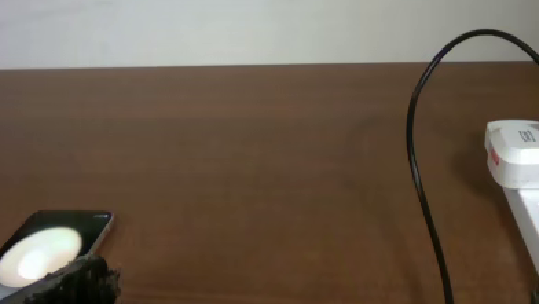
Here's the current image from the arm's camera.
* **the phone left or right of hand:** left
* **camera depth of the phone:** 343 millimeters
